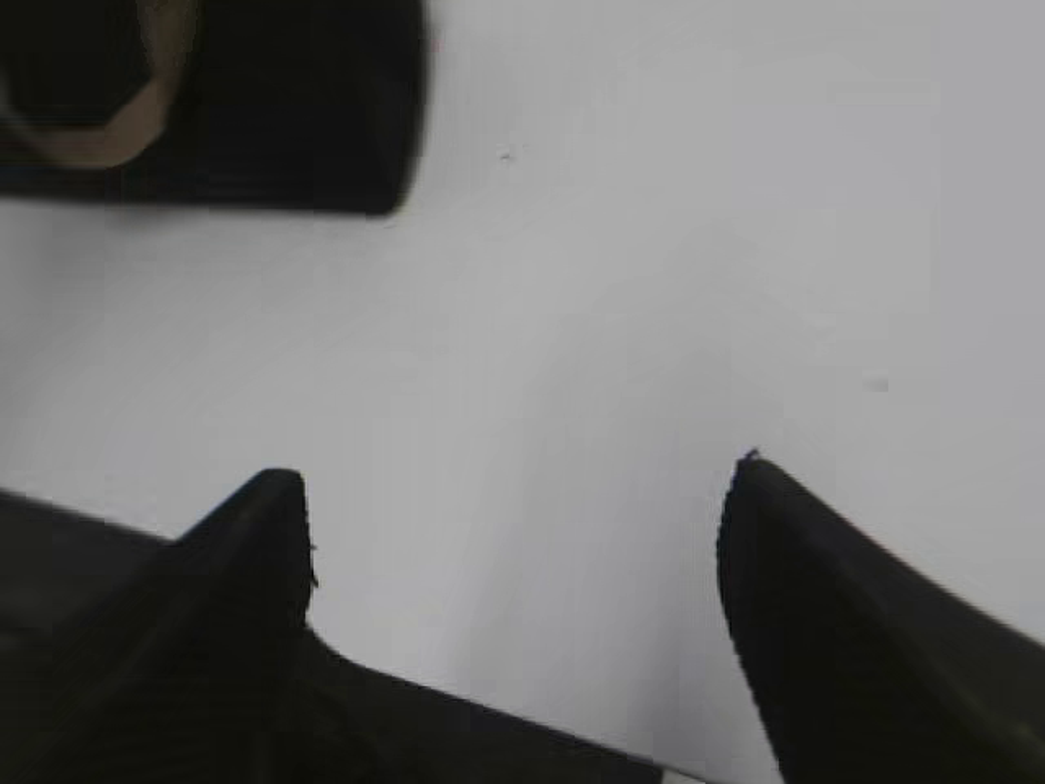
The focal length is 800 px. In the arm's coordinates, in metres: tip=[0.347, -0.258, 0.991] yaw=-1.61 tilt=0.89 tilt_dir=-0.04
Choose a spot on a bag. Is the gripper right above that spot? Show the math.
Bag: pixel (280, 116)
Going straight down, the gripper lands at: (513, 675)
Error right in the picture ≈ -0.099 m
Error up in the picture ≈ 0.223 m
Picture right, in the arm's axes = (cos(yaw), sin(yaw)) = (cos(-1.61), sin(-1.61)) = (-0.039, -0.999)
Picture up, in the arm's axes = (-sin(yaw), cos(yaw)) = (0.999, -0.039)
Move = error right × picture right + error up × picture up = -0.099 × (-0.039, -0.999) + 0.223 × (0.999, -0.039) = (0.227, 0.090) m
New position = tip + move = (0.347, -0.258) + (0.227, 0.090) = (0.574, -0.168) m
Length of the move = √(0.227² + 0.090²) = 0.244 m
Lined up (within 0.02 m)? 0.244 ≥ 0.02, so no
